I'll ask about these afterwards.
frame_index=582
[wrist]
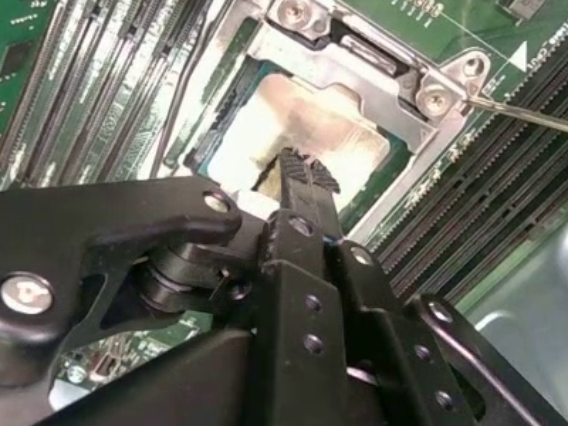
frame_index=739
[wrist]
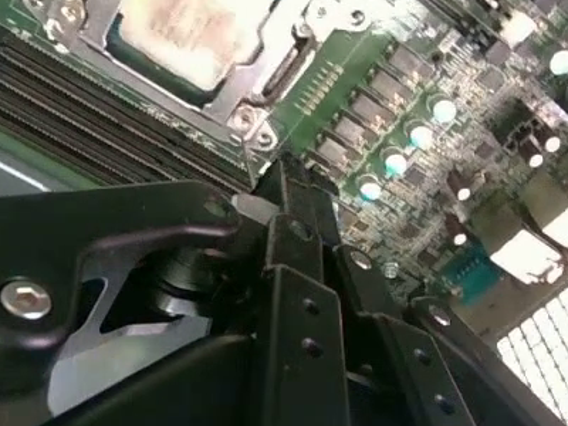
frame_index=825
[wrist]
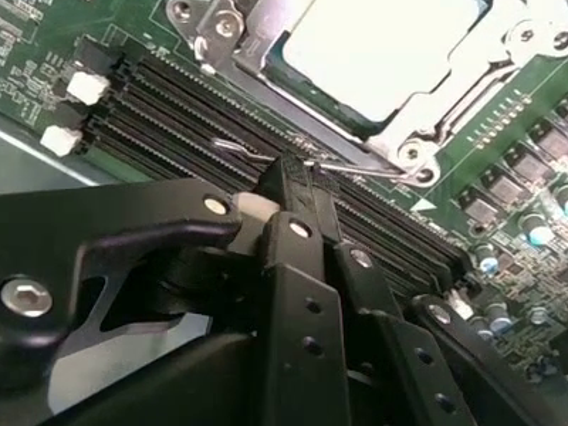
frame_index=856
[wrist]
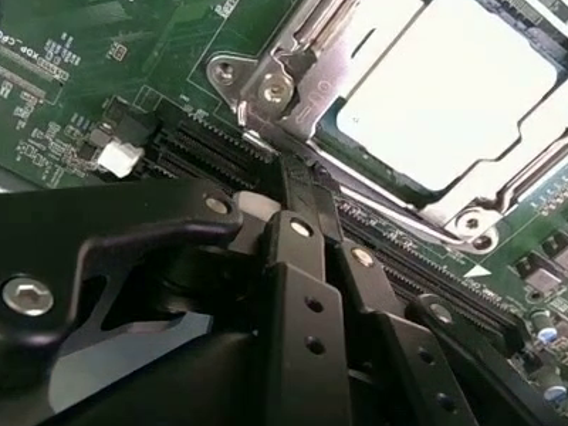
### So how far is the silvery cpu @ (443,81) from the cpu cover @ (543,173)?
1.7in

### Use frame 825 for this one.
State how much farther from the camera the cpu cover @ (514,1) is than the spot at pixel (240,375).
2.9in

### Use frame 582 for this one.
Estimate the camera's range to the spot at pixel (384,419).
3.3in

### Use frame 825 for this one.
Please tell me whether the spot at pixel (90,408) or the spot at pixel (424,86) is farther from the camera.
The spot at pixel (424,86)

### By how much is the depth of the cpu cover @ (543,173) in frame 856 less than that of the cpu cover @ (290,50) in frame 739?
1.4in

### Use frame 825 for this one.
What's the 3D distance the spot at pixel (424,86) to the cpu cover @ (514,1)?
1.3in

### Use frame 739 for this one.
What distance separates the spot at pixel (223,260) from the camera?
4.3in

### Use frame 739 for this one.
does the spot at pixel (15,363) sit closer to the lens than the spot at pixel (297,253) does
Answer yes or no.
Yes

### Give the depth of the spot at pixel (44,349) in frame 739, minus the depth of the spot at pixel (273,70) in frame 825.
-4.1in

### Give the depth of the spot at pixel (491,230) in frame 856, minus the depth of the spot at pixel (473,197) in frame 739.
-2.3in

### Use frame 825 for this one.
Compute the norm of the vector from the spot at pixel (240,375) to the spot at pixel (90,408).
0.9in

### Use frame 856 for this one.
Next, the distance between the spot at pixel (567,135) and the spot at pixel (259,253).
3.7in

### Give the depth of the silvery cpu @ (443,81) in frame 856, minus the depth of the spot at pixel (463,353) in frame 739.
1.2in

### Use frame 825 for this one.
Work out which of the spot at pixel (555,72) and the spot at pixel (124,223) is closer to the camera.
The spot at pixel (124,223)

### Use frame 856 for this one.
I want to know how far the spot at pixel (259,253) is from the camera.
4.4in

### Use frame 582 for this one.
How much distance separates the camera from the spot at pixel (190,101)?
6.4in

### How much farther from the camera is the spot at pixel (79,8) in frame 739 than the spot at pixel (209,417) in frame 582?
4.5in

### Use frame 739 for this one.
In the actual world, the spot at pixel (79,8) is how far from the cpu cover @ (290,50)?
2.8in

